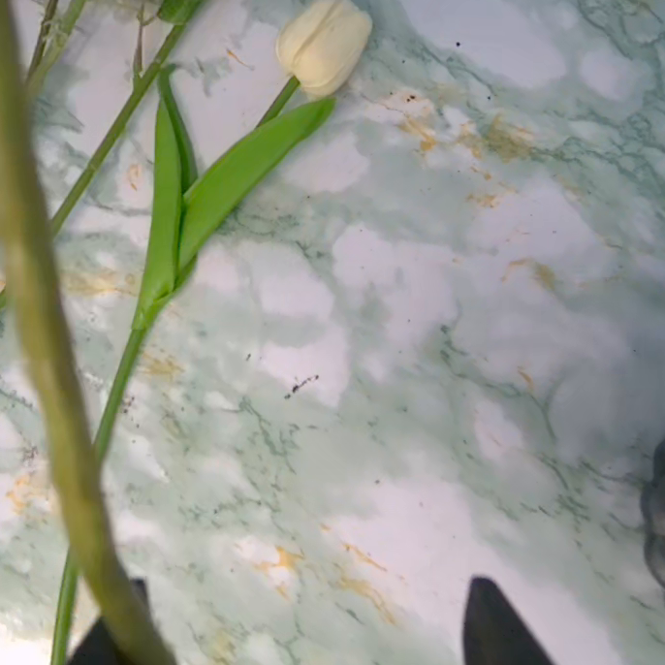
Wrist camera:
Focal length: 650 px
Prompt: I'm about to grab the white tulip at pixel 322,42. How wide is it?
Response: 4.1cm

